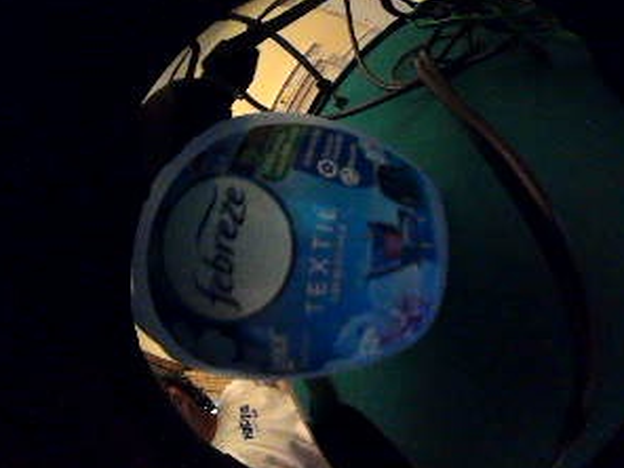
What's the camera's distance to the point at (386,376)? Answer in a sentence.

From the look of it, the point at (386,376) is 0.088 m from the camera.

How far does the camera sit from the point at (454,348)? Answer in a sentence.

The point at (454,348) has a depth from the camera of 0.051 m.

is the point at (397,391) nearer to camera compared to the point at (509,239)

No

What is the distance between the camera and the point at (464,344)? Answer in a sentence.

The point at (464,344) lies at roughly 0.046 m from the camera.

Give me the range from the camera to the point at (513,327). Answer in a sentence.

Relative to the camera, the point at (513,327) sits at a depth of 0.026 m.

Let me know the depth of the point at (424,247). Answer in a sentence.

The point at (424,247) is at a depth of 0.054 m.

